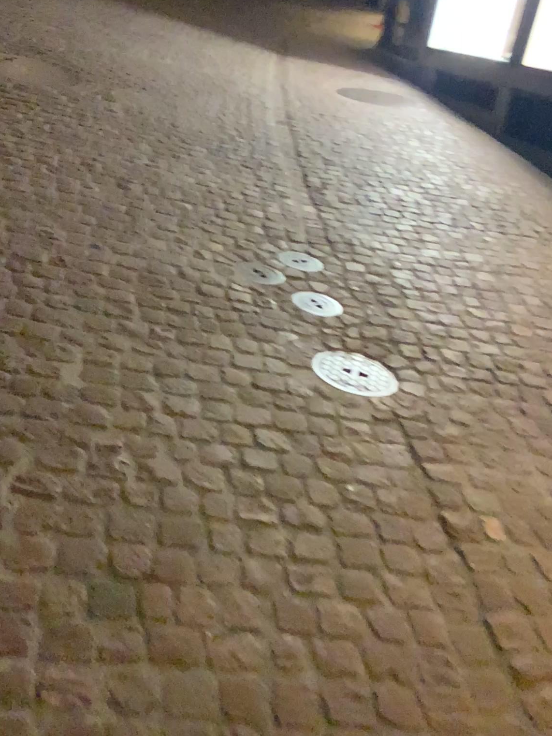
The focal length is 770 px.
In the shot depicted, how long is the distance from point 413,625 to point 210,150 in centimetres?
347

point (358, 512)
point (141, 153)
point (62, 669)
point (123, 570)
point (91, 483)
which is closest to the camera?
point (62, 669)

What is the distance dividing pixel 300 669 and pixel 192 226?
232cm

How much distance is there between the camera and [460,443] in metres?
2.36

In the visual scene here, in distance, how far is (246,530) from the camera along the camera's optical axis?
70.9 inches

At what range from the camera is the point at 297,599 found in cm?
165

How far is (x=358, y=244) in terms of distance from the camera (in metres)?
3.76

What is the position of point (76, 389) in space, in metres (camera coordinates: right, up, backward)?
(-0.56, -0.06, -2.13)

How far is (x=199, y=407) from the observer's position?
221cm

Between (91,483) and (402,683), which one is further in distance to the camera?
(91,483)

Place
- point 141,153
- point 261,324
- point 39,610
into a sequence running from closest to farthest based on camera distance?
point 39,610 < point 261,324 < point 141,153

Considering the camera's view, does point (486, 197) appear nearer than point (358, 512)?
No

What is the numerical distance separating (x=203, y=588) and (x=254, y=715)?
0.31 metres

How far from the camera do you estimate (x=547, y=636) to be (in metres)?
1.71

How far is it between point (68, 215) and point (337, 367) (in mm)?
1338

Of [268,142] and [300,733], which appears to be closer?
[300,733]

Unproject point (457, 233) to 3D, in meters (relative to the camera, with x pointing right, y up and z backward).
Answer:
(0.98, 0.73, -4.22)

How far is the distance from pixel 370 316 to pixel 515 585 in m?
1.43

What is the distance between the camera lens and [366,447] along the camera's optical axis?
2231mm

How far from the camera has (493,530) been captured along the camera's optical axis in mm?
2009

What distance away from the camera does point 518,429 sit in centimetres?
251

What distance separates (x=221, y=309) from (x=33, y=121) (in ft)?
6.80

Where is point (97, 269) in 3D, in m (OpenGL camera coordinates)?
(-0.65, 0.36, -2.80)
